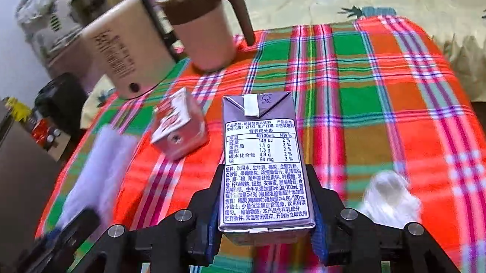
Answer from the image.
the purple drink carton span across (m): 0.03
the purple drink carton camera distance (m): 0.10
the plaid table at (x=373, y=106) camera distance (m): 0.21
